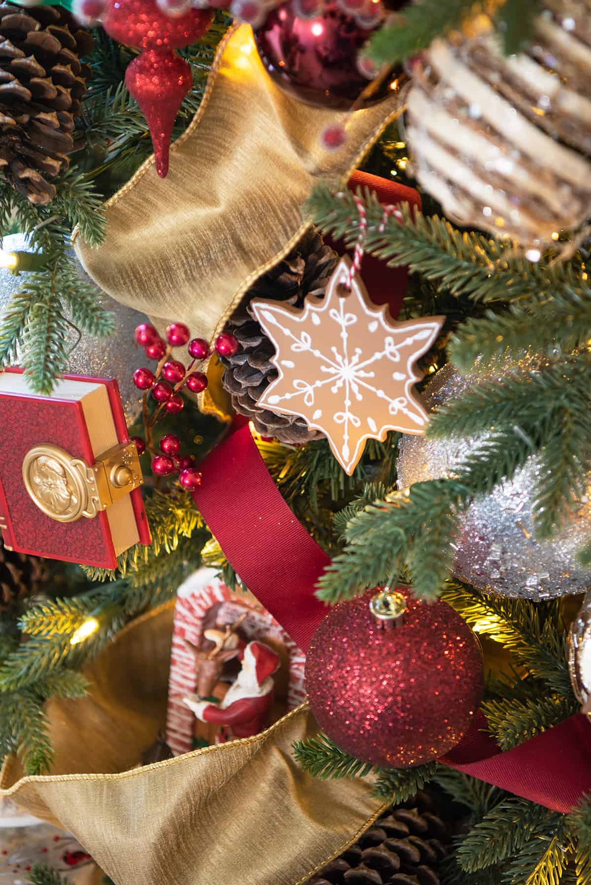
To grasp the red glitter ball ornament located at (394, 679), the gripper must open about 0.08 m.
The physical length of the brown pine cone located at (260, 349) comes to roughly 0.10 m.
